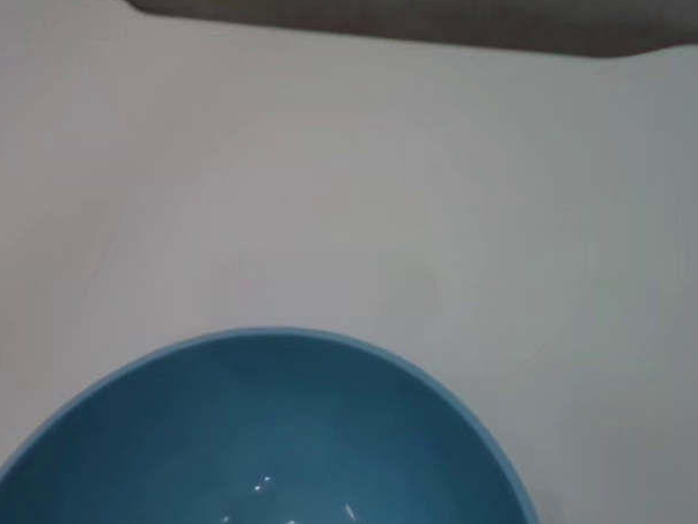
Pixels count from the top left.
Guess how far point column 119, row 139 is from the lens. 426 millimetres
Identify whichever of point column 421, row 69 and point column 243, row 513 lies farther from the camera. point column 421, row 69
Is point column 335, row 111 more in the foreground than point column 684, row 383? no
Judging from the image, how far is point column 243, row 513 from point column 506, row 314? 135 millimetres
